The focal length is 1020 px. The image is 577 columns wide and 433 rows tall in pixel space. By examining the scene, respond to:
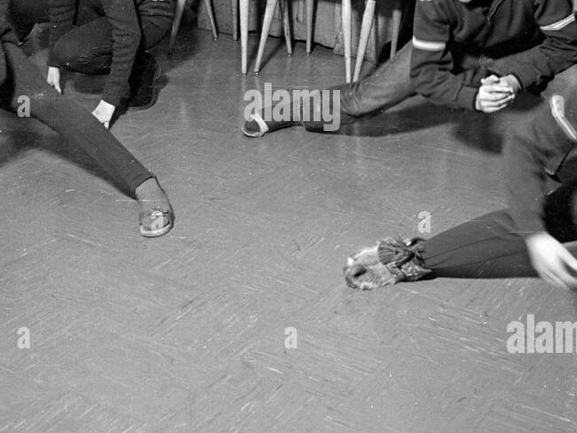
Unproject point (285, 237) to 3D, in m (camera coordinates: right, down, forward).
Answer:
(-0.01, 0.06, 3.16)

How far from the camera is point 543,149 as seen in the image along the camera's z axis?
69.6 inches

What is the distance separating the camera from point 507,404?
7.84 feet

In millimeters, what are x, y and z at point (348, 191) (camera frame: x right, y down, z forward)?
(201, -86, 3411)

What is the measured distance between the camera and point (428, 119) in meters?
3.83

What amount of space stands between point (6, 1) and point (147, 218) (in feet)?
9.55

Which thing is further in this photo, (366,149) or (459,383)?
(366,149)

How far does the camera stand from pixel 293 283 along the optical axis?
2.92 metres

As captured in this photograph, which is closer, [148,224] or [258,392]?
[258,392]

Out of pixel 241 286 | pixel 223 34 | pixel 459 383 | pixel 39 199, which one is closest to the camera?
pixel 459 383

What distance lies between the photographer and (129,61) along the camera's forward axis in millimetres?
3903

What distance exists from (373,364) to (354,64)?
2271mm

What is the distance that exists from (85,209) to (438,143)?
1.25 m

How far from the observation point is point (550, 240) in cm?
179

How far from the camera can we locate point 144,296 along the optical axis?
114 inches

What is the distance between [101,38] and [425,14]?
1626 mm

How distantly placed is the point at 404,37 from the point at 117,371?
103 inches

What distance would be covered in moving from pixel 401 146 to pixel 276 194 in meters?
0.54

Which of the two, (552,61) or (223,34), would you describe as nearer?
(552,61)

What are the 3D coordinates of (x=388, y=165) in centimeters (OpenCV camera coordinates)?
(35, -18, 355)

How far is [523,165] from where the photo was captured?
5.97ft

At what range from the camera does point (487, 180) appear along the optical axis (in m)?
2.88

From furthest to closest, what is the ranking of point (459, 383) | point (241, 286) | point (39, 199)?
point (39, 199)
point (241, 286)
point (459, 383)
